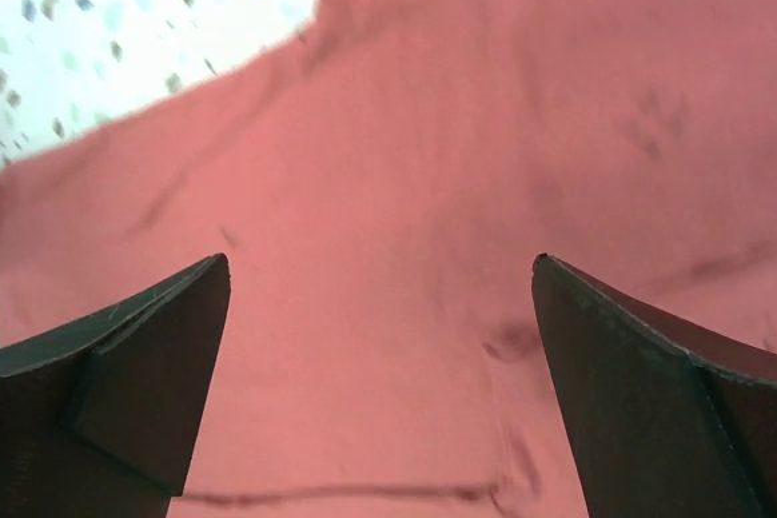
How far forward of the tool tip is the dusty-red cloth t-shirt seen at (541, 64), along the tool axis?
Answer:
Counting only the direction the gripper points, the dusty-red cloth t-shirt seen at (541, 64) is ahead of the jaw tips by 12.7 centimeters.
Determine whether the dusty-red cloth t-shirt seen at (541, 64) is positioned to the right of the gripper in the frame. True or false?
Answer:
true
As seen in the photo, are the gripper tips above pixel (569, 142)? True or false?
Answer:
False.
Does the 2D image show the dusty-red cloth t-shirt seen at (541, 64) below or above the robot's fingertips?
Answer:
The dusty-red cloth t-shirt seen at (541, 64) appears above the robot's fingertips in the 2D image.
